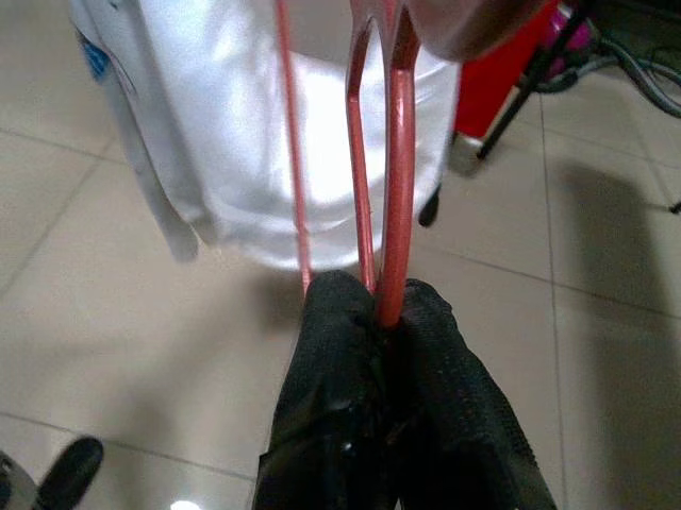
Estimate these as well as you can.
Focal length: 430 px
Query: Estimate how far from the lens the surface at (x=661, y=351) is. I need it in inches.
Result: 35.9 inches.
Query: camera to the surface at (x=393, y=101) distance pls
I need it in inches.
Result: 2.6 inches.
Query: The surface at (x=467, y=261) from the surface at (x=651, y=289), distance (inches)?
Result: 17.5 inches.
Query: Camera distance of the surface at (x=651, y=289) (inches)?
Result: 38.7 inches.
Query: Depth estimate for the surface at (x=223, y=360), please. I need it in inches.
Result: 30.7 inches.
